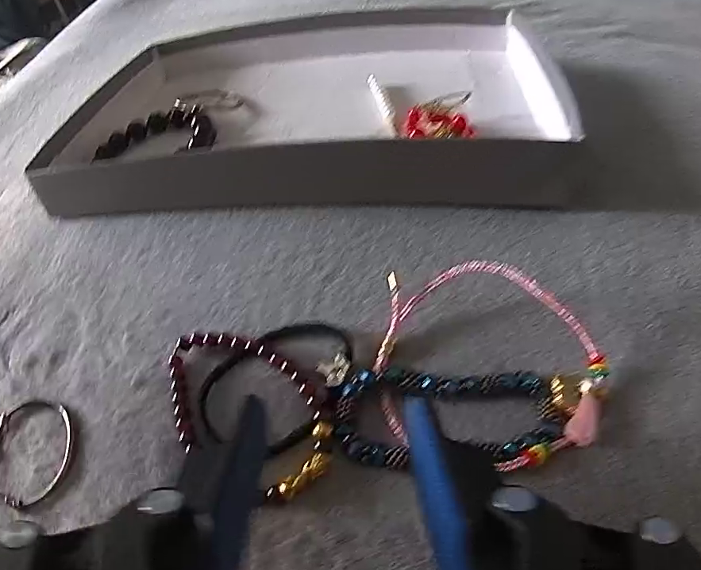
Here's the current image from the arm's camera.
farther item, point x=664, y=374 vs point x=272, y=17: Point x=272, y=17.
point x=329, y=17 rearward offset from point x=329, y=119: 4.6 cm.
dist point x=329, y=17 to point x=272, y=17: 17.8 cm.
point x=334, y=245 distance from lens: 20.8 cm.
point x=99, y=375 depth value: 17.3 cm.
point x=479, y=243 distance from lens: 20.1 cm.
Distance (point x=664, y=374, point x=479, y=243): 9.3 cm.
